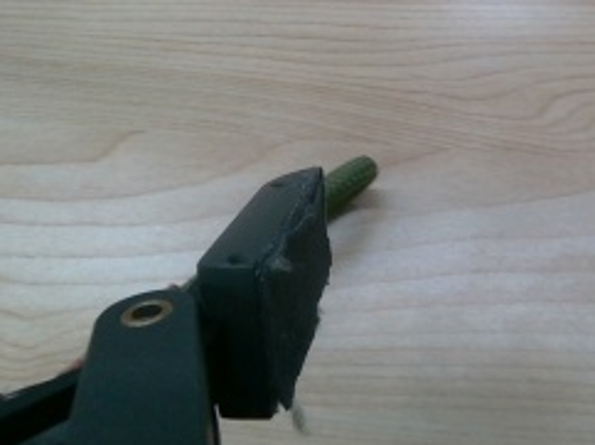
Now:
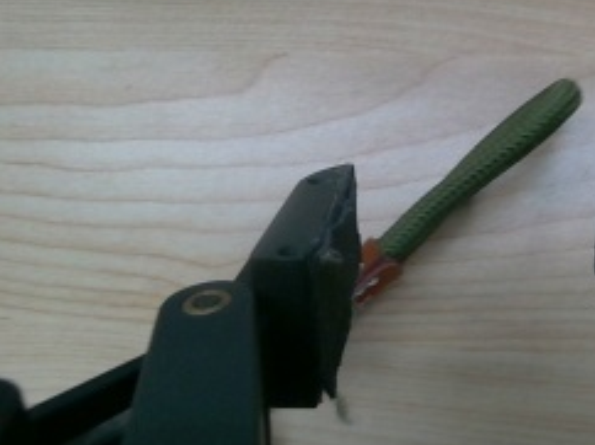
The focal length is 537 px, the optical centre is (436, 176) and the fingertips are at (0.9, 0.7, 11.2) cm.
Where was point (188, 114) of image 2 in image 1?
[40, 177]
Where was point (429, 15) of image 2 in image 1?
[274, 107]
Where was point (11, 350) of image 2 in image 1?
out of view
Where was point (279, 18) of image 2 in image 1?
[142, 101]
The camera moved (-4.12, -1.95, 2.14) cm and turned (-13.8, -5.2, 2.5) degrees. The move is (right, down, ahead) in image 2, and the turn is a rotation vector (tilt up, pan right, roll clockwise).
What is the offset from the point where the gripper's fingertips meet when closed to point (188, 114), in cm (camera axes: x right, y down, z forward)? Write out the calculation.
Same point in image 1: (40, 177)
Lens distortion: small
With the camera's turn undone = (40, 177) rotated by (13.8, 5.2, -2.5) degrees = (100, 65)
Parallax in x = 100 − 188 = -88 px
Pixels from centre = 100 − 436 = -336 px
Depth = (focal length × move right − pixels from centre × move ahead) ÷ parallax = (537 × (-4.12) − (-336) × 2.14) ÷ (-88) = (-2212.44 − (-719.04)) ÷ (-88) = -1493.4 ÷ (-88) = 17.0 cm
Right of the camera = (x − centre x) × depth ÷ focal length = (188 − 436) × 17.0 ÷ 537 = -7.9 cm
Down from the camera = (y − centre y) × depth ÷ focal length = (114 − 176) × 17.0 ÷ 537 = -2.0 cm
Offset = (right, down, depth) − fingertips = (-7.9, -2.0, 17.0) − (0.9, 0.7, 11.2) = (-8.8, -2.7, 5.8) cm
If I closed now, would that point be between the fingertips? no
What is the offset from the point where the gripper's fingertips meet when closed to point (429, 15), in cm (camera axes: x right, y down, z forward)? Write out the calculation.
Same point in image 1: (274, 107)
Lens distortion: small
With the camera's turn undone = (274, 107) rotated by (13.8, 5.2, -2.5) degrees = (312, -21)
Parallax in x = 312 − 429 = -117 px
Pixels from centre = 312 − 436 = -124 px
Depth = (focal length × move right − pixels from centre × move ahead) ÷ parallax = (537 × (-4.12) − (-124) × 2.14) ÷ (-117) = (-2212.44 − (-265.36)) ÷ (-117) = -1947.08 ÷ (-117) = 16.6 cm
Right of the camera = (x − centre x) × depth ÷ focal length = (429 − 436) × 16.6 ÷ 537 = -0.2 cm
Down from the camera = (y − centre y) × depth ÷ focal length = (15 − 176) × 16.6 ÷ 537 = -5.0 cm
Offset = (right, down, depth) − fingertips = (-0.2, -5.0, 16.6) − (0.9, 0.7, 11.2) = (-1.1, -5.7, 5.4) cm
If I closed now, would that point be between the fingertips? no
